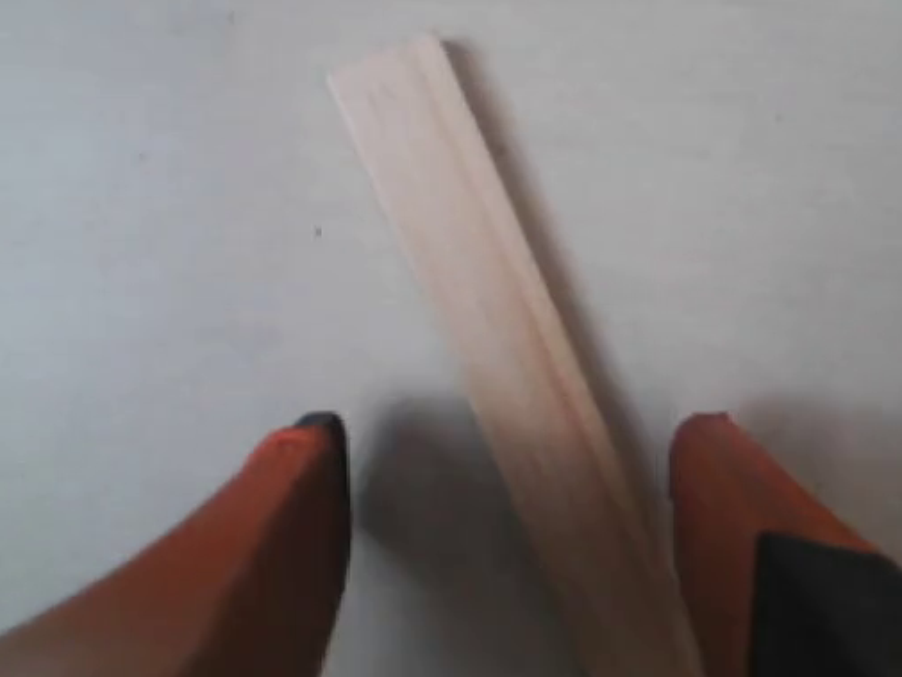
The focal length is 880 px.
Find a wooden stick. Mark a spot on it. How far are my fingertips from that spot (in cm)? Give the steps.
Where the fingertips would meet: at (521, 476), depth ≈ 12.0 cm
Wooden stick: at (400, 102), depth ≈ 13.1 cm
Forward = object depth − fingertip depth = 13.1 − 12.0 = 1.1 cm
Right of the fingertips ≈ -1.8 cm
Down from the fingertips ≈ -5.3 cm
Total distance = √(forward² + right² + down²) = √(1.1² + (-1.8)² + (-5.3)²) = 5.7 cm
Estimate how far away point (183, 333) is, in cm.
13.0
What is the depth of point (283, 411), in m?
0.131
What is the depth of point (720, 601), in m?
0.099
